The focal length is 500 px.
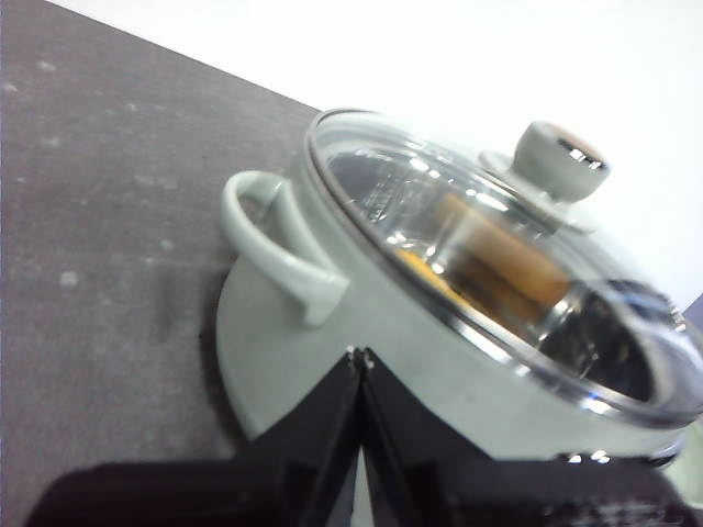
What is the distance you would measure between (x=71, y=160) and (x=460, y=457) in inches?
15.23

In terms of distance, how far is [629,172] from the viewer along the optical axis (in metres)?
1.06

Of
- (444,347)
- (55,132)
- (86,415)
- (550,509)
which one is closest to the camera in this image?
(550,509)

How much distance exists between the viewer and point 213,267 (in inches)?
13.91

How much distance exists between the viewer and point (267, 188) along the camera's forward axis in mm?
221

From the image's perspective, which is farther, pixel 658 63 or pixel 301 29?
pixel 658 63

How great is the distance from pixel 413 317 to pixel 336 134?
0.15 metres

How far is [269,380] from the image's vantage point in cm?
22.2

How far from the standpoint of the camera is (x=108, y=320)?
275 mm

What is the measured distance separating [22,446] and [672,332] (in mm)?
332

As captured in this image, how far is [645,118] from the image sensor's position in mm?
964

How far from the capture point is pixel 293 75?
2.472 feet

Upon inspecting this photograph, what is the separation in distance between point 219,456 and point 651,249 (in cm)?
133.6

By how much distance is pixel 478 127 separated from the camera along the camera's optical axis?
2.978 ft

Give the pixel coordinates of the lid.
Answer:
[483,253]

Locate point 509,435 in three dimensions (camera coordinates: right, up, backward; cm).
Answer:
(5.4, -6.2, -18.0)

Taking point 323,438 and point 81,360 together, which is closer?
point 323,438

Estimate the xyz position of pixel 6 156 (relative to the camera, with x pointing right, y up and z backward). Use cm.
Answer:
(-24.0, 7.3, -33.9)
